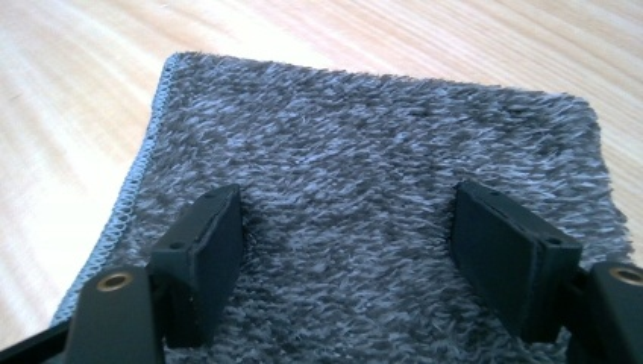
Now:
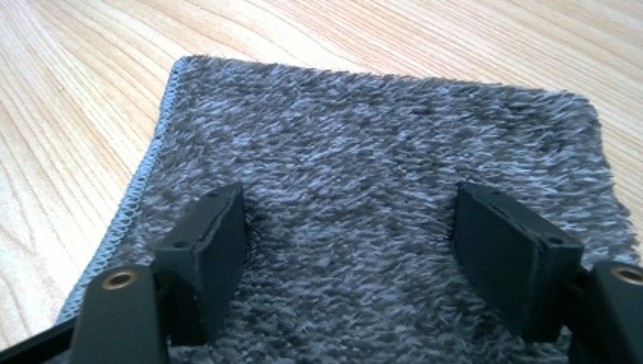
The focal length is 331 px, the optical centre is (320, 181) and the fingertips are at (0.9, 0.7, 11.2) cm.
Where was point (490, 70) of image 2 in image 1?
[465, 73]
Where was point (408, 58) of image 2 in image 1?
[382, 60]
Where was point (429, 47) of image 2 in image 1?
[404, 49]
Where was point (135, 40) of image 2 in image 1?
[98, 41]
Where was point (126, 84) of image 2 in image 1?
[85, 90]
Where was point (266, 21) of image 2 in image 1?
[234, 21]
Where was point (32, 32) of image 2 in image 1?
out of view
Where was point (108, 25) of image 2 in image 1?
[66, 24]
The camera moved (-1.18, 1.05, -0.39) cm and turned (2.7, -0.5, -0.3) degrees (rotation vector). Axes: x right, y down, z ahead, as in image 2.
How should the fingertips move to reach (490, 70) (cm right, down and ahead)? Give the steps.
Same point in image 1: (465, 73)
Lens distortion: small
Without the rotation = (465, 73) rotated by (-2.7, 0.5, 0.3) degrees = (467, 90)
Shift in x = 467 - 490 = -23 px
Pixels from centre = 467 - 320 = 147 px
Depth = (focal length * move right - pixels from centre * move ahead) / shift = (331 * (-1.18) - 147 * (-0.39)) / (-23) = (-390.58 - (-57.33)) / (-23) = -333.25 / (-23) = 14.5 cm
Right of the camera = (x - centre x) * depth / focal length = (490 - 320) * 14.5 / 331 = 7.4 cm
Down from the camera = (y - centre y) * depth / focal length = (70 - 181) * 14.5 / 331 = -4.9 cm
From the fingertips = (right, down, depth) - fingertips = (7.4, -4.9, 14.5) - (0.9, 0.7, 11.2) = (6.5, -5.6, 3.3) cm
If I closed now, would that point be between the fingertips? no
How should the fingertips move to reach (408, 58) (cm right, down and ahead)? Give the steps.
Same point in image 1: (382, 60)
Lens distortion: small
Without the rotation = (382, 60) rotated by (-2.7, 0.5, 0.3) degrees = (385, 78)
Shift in x = 385 - 408 = -23 px
Pixels from centre = 385 - 320 = 65 px
Depth = (focal length * move right - pixels from centre * move ahead) / shift = (331 * (-1.18) - 65 * (-0.39)) / (-23) = (-390.58 - (-25.35)) / (-23) = -365.23 / (-23) = 15.9 cm
Right of the camera = (x - centre x) * depth / focal length = (408 - 320) * 15.9 / 331 = 4.2 cm
Down from the camera = (y - centre y) * depth / focal length = (58 - 181) * 15.9 / 331 = -5.9 cm
From the fingertips = (right, down, depth) - fingertips = (4.2, -5.9, 15.9) - (0.9, 0.7, 11.2) = (3.3, -6.6, 4.7) cm
If I closed now, would that point be between the fingertips? no
